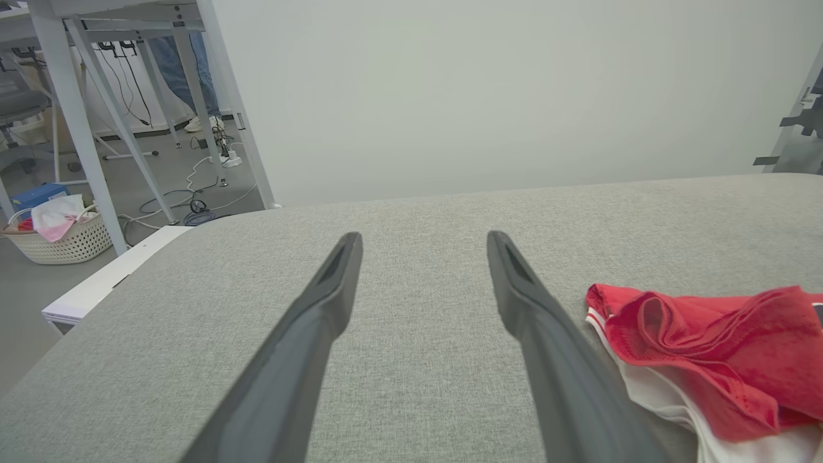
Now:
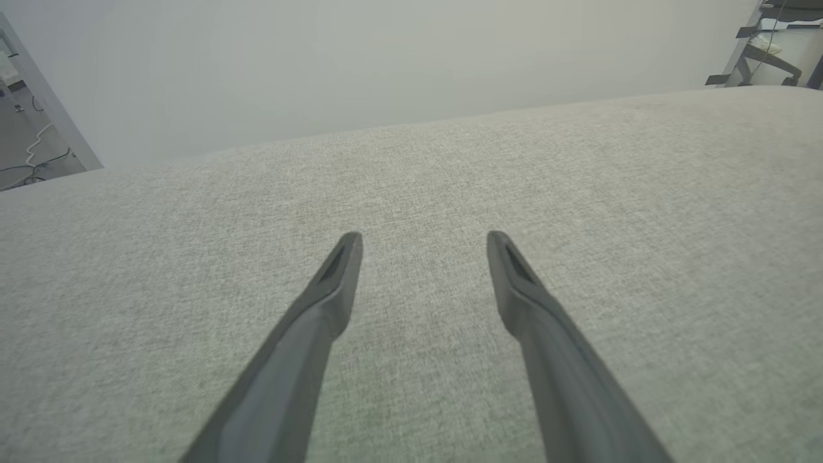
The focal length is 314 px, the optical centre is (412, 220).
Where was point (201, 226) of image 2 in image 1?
[385, 241]
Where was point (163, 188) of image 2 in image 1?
[356, 221]
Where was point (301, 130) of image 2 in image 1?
[405, 186]
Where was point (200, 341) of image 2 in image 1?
[400, 285]
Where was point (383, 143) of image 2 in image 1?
[471, 205]
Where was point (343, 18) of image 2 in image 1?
[445, 116]
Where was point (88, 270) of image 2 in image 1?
hidden
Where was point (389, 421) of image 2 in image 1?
[478, 316]
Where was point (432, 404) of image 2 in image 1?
[494, 313]
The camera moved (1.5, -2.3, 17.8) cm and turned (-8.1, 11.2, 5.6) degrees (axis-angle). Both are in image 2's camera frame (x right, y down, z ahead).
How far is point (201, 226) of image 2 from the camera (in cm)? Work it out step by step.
Same point in image 1: (385, 241)
Lens distortion: small
With the camera's turn undone = (385, 241) rotated by (8.1, -11.2, -5.6) degrees = (321, 202)
Parallax in x = 321 - 201 = 120 px
Pixels from centre = 321 - 412 = -91 px
Depth = (focal length * move right - pixels from centre * move ahead) / parallax = (314 * 1.5 - (-91) * 17.8) / 120 = (471 - (-1619.8)) / 120 = 2090.8 / 120 = 17.4 cm
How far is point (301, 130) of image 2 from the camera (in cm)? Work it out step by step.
Same point in image 1: (405, 186)
Lens distortion: small
With the camera's turn undone = (405, 186) rotated by (8.1, -11.2, -5.6) degrees = (336, 143)
Parallax in x = 336 - 301 = 35 px
Pixels from centre = 336 - 412 = -76 px
Depth = (focal length * move right - pixels from centre * move ahead) / parallax = (314 * 1.5 - (-76) * 17.8) / 35 = (471 - (-1352.8)) / 35 = 1823.8 / 35 = 52.1 cm
